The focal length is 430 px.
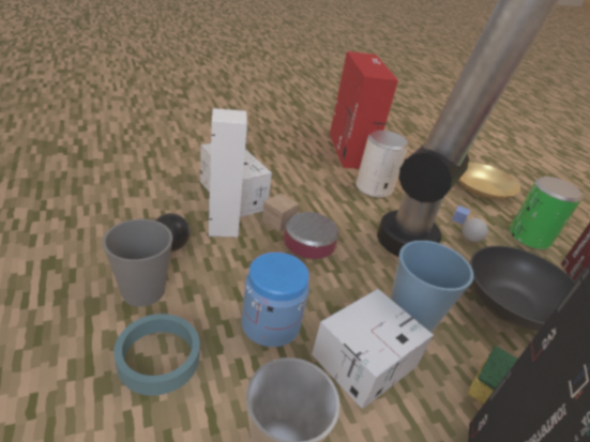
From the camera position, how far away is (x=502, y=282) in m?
0.682

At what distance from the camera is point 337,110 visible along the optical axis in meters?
0.975

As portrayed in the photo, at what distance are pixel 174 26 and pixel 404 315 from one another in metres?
1.526

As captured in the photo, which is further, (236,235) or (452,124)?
(236,235)

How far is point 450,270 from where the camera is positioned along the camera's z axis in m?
0.563

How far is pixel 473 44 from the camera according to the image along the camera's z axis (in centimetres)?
206.5

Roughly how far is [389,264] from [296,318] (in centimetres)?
23.7

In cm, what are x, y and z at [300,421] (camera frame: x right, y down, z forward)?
(0.5, 20.6, 44.1)

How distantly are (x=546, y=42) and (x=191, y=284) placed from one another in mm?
2509

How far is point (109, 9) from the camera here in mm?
1711

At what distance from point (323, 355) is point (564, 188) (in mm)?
519

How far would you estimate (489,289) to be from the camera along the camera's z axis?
664 mm

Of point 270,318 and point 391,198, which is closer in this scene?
point 270,318

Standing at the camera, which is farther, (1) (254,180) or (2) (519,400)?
(1) (254,180)

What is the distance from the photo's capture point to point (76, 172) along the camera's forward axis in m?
0.763

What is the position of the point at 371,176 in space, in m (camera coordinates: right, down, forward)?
(0.142, -0.084, 0.814)

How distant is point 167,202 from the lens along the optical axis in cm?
73.0
